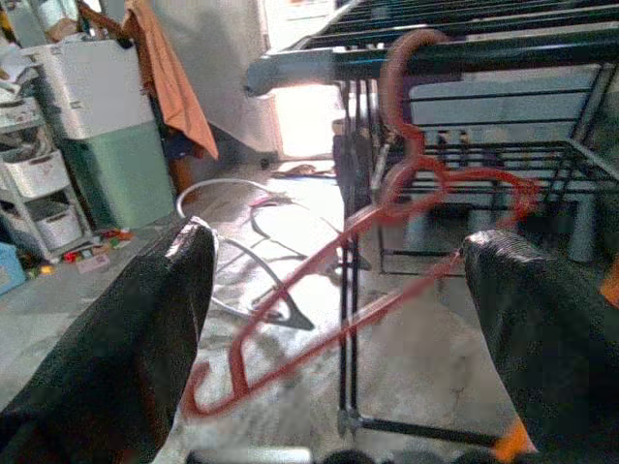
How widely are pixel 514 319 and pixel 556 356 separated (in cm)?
1.2

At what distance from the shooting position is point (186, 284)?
0.077m

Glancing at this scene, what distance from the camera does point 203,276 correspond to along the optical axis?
0.301 ft

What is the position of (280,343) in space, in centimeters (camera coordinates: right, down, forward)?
(-8.8, 34.1, 120.9)

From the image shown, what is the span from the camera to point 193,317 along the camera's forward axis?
0.272 feet

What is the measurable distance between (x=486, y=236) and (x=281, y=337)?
1.185 meters

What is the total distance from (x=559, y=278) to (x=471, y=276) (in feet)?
0.102

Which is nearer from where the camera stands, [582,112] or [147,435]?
[147,435]

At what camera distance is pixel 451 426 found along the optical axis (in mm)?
921

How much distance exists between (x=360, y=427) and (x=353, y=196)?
517mm

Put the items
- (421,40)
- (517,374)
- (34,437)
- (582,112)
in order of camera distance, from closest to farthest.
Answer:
(34,437) < (517,374) < (421,40) < (582,112)

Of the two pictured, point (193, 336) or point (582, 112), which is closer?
point (193, 336)

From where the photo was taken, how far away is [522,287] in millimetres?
77

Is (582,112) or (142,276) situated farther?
(582,112)

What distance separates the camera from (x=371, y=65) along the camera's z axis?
0.267 meters

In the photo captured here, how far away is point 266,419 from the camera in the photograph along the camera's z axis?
978 millimetres

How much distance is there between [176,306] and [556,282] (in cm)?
6.9

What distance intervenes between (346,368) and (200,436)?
398 mm

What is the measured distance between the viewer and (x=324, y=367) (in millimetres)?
1107

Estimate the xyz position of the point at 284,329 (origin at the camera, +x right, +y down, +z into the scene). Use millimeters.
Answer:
(-80, 312, 1260)

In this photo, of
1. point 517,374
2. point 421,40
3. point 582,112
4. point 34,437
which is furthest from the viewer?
point 582,112

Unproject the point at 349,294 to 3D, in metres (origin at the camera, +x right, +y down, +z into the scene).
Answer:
(0.091, 0.144, 0.899)

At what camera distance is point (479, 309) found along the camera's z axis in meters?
0.100
